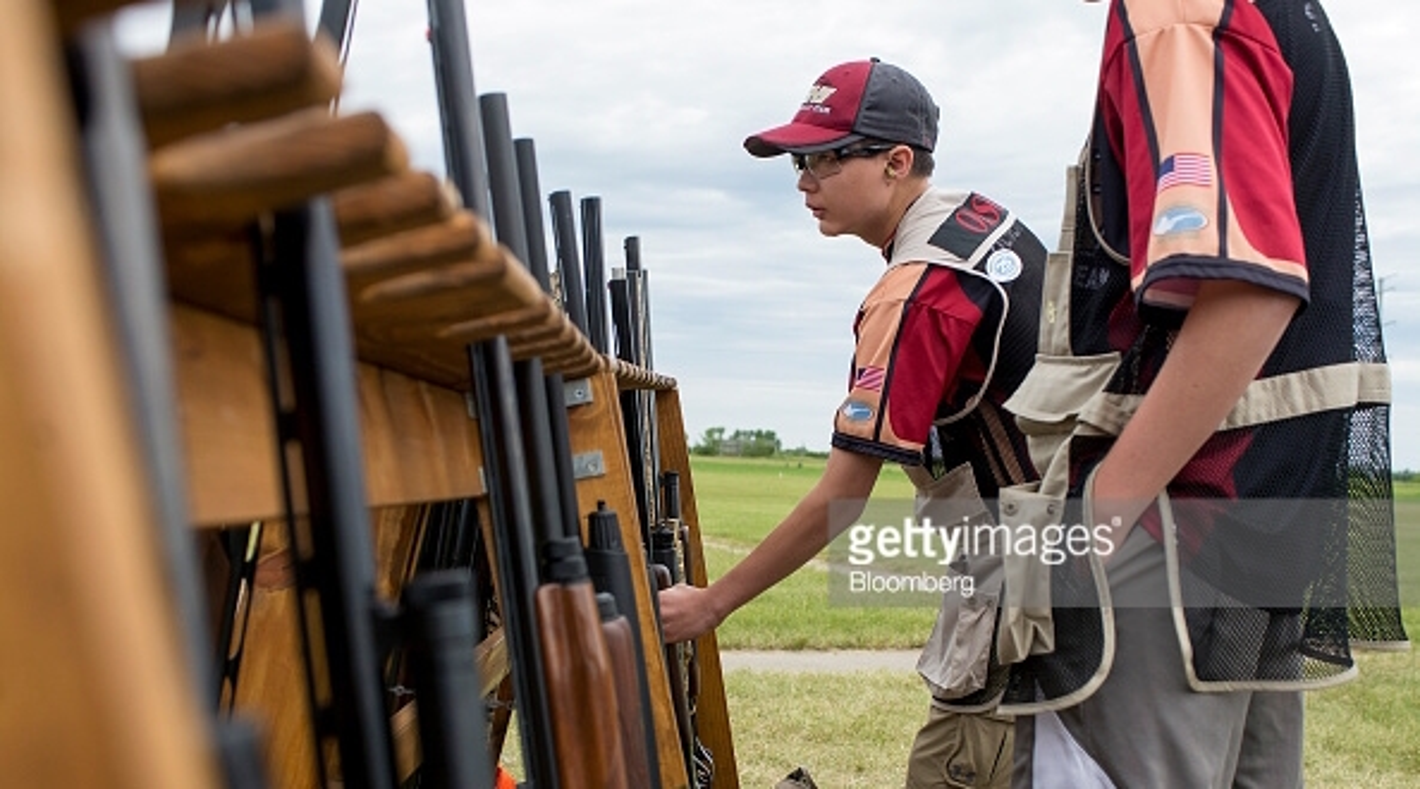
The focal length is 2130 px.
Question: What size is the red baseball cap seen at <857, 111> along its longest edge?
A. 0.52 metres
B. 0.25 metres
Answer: B

